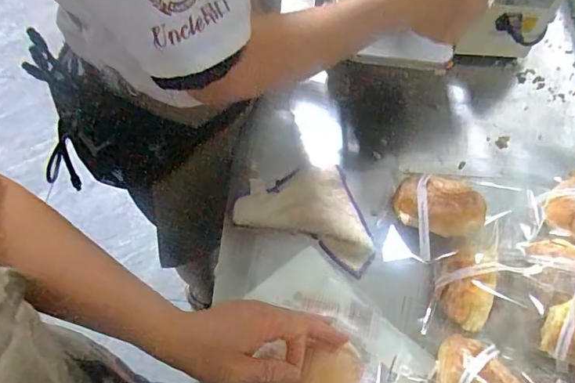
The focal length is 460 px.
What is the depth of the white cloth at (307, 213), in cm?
63.2
